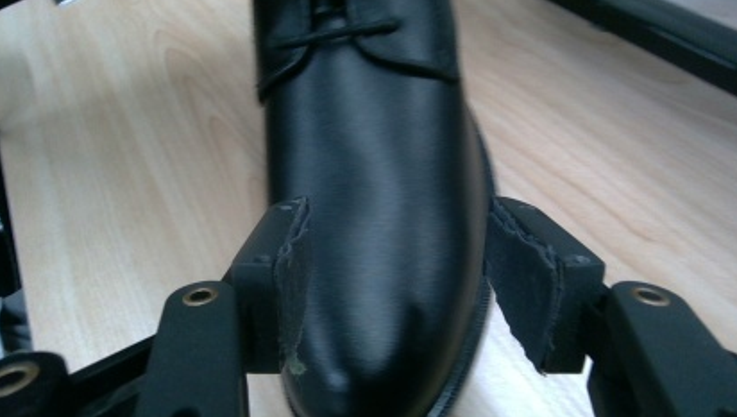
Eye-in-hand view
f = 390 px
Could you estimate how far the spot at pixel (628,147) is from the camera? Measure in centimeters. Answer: 19.4 cm
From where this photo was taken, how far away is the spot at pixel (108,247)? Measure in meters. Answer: 0.204 m
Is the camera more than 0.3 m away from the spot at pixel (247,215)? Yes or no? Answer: No
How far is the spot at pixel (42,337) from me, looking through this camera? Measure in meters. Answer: 0.184 m
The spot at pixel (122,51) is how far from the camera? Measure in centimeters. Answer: 29.2 cm
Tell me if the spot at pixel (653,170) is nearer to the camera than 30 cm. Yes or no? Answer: Yes
